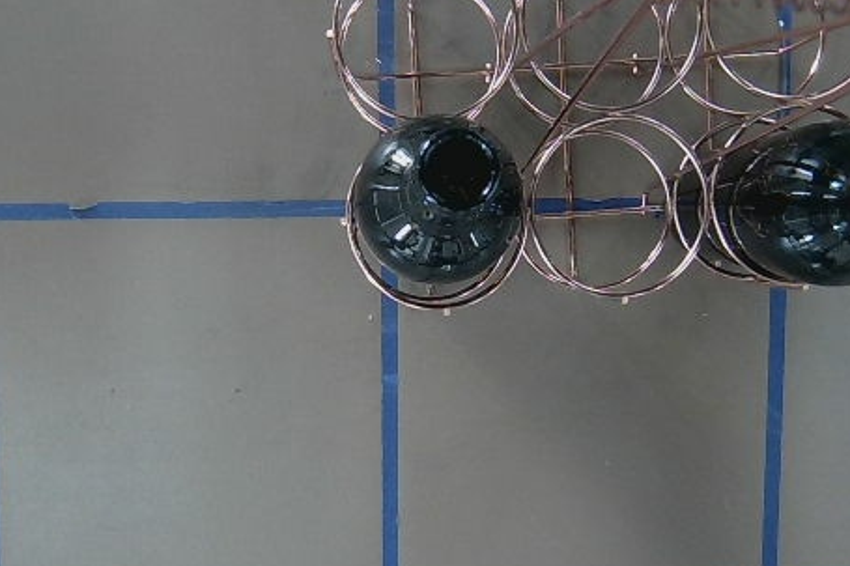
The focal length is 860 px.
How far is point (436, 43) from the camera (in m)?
0.515
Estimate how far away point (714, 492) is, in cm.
54.1
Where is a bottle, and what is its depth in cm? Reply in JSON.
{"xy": [438, 189], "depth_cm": 26.6}
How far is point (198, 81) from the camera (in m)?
0.511
